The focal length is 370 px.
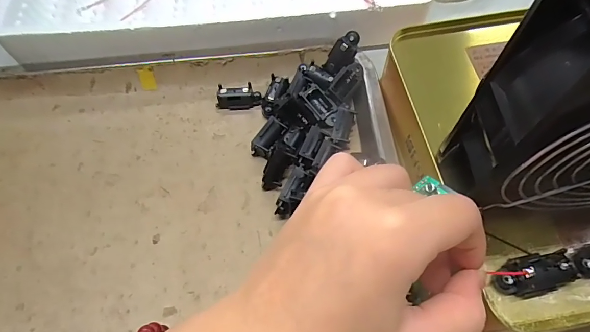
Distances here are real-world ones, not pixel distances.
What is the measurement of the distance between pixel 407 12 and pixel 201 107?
0.180 m

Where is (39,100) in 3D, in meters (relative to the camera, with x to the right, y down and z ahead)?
(-0.209, -0.053, 0.302)

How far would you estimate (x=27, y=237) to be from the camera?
0.250 meters

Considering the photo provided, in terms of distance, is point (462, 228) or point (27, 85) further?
point (27, 85)

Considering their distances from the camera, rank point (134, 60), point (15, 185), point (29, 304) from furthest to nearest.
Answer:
point (134, 60) → point (15, 185) → point (29, 304)

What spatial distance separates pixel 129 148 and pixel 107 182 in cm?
2.9

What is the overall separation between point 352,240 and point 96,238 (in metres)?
0.196

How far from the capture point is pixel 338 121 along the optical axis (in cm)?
27.1

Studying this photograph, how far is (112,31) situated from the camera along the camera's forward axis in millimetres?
281

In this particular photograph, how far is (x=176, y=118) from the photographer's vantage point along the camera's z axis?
29.3cm

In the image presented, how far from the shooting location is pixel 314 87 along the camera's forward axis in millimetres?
280

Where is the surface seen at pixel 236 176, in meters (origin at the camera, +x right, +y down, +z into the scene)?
(-0.042, 0.008, 0.268)

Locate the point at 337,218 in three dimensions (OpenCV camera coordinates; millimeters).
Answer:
(16, 20, 138)

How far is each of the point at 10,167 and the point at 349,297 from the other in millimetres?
277

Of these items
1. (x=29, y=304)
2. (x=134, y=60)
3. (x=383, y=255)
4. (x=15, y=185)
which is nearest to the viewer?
(x=383, y=255)

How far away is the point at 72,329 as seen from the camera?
0.224m

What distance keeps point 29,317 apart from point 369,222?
0.226 meters

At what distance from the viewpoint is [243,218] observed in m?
0.252

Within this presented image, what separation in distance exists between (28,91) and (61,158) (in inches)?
2.84

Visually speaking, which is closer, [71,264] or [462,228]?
[462,228]

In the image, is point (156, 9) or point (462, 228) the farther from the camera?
point (156, 9)

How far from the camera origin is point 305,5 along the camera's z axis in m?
0.304

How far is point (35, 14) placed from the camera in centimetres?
31.4
